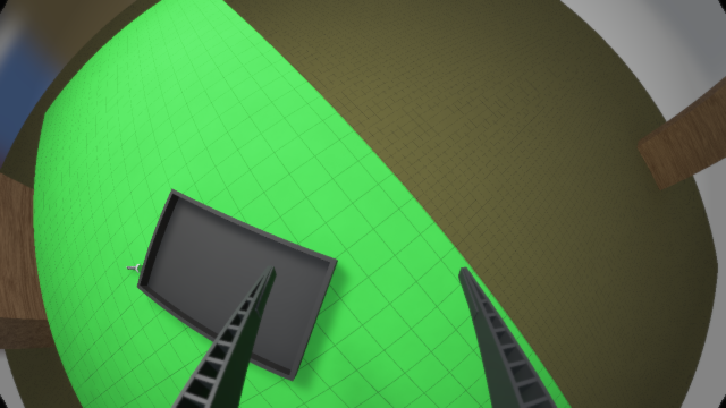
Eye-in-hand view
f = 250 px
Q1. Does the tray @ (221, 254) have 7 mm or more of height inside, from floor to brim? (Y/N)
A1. Y

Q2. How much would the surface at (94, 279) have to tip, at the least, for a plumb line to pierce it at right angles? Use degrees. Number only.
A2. 0

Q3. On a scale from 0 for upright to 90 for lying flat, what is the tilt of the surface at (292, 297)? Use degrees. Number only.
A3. 90

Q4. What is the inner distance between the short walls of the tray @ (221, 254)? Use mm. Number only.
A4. 174

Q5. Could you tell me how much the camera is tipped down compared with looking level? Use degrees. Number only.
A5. 73

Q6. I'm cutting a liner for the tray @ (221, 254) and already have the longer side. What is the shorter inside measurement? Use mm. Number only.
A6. 102

